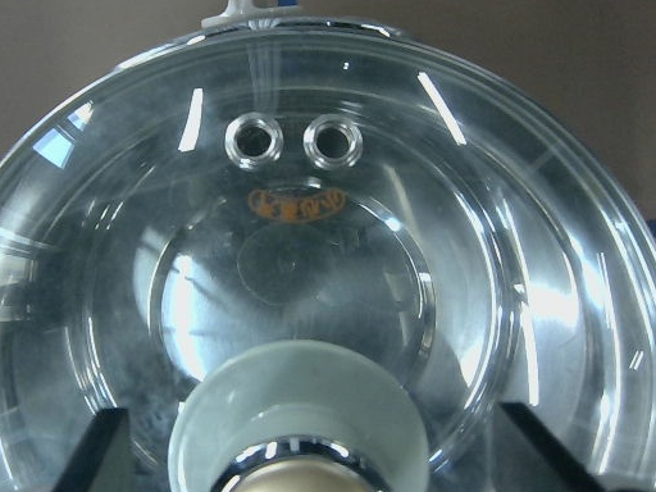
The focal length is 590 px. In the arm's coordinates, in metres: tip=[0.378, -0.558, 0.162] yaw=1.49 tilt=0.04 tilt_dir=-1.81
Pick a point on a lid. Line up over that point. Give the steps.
Lid: at (479, 227)
Going straight down, the gripper lands at: (306, 417)
Gap right in the image ≈ 0.077 m
Gap up in the image ≈ 0.036 m
Image right, in the arm's axes = (cos(yaw), sin(yaw)) = (cos(1.49), sin(1.49)) = (0.081, 0.997)
Image up, in the arm's axes = (-sin(yaw), cos(yaw)) = (-0.997, 0.081)
Move = gap right × image right + gap up × image up = 0.077 × (0.081, 0.997) + 0.036 × (-0.997, 0.081) = (-0.030, 0.080) m
New position = tip + move = (0.378, -0.558) + (-0.030, 0.080) = (0.348, -0.478) m
Length of the move = √((-0.030)² + 0.080²) = 0.085 m
Lined up to begin with (within 0.02 m)? 0.085 ≥ 0.02, so no
